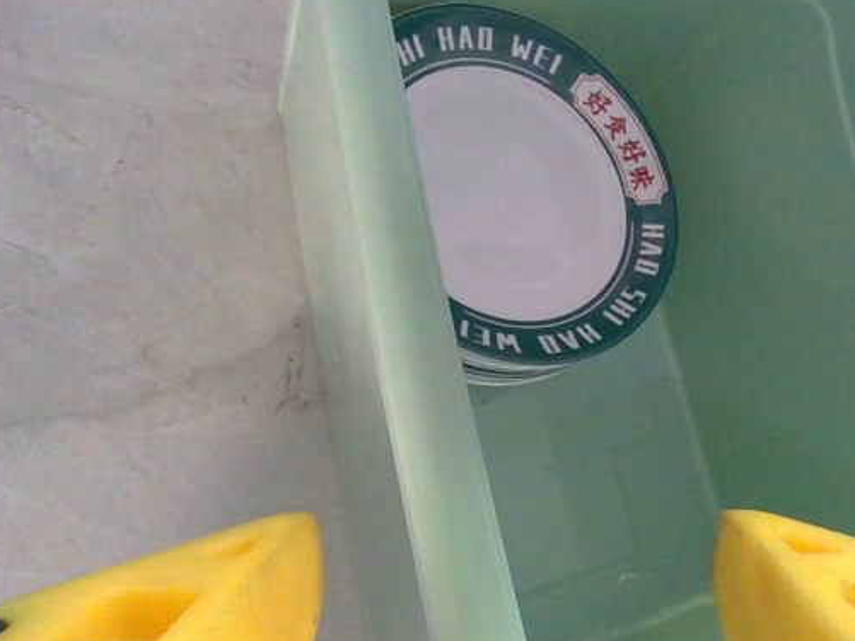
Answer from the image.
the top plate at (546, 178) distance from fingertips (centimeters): 27.1
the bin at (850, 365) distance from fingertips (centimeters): 26.1
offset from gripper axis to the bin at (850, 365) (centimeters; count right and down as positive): (15.4, 9.0)
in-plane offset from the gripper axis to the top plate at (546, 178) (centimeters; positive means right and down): (1.8, 2.5)
